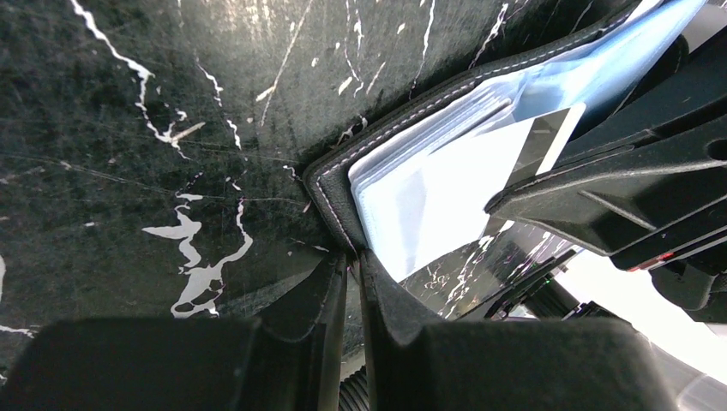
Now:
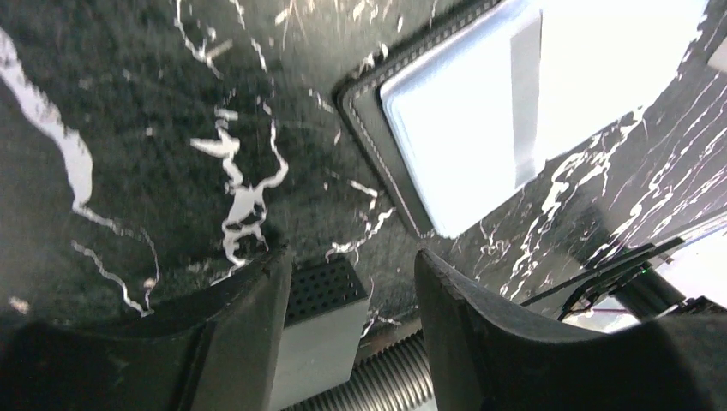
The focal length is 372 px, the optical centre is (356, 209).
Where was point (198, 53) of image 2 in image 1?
[162, 137]
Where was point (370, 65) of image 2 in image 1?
[348, 137]
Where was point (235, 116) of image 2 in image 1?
[199, 197]
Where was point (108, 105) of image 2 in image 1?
[35, 201]
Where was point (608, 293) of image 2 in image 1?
[520, 303]
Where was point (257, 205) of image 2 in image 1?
[214, 281]
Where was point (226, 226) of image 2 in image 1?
[176, 308]
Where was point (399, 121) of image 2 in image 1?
[377, 193]
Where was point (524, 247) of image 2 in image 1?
[460, 277]
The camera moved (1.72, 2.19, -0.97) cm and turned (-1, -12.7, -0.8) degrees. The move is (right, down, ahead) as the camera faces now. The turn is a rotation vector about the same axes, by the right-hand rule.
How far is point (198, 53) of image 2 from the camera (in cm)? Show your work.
Same point in image 1: (162, 137)
Lens distortion: small
Corrected for the turn = (162, 137) rotated by (1, 12.7, 0.8) degrees = (258, 135)
Parallax in y = 135 - 53 = 82 px
Pixels from centre = 135 - 209 = -74 px
Depth = (focal length * move down - pixels from centre * move ahead) / parallax = (372 * 2.19 - (-74) * (-0.97)) / 82 = (814.68 - 71.78) / 82 = 742.9 / 82 = 9.1 cm
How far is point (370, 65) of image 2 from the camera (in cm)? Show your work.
Same point in image 1: (348, 137)
Lens distortion: small
Corrected for the turn = (348, 137) rotated by (1, 12.7, 0.8) degrees = (433, 129)
Parallax in y = 129 - 65 = 64 px
Pixels from centre = 129 - 209 = -80 px
Depth = (focal length * move down - pixels from centre * move ahead) / parallax = (372 * 2.19 - (-80) * (-0.97)) / 64 = (814.68 - 77.6) / 64 = 737.08 / 64 = 11.5 cm
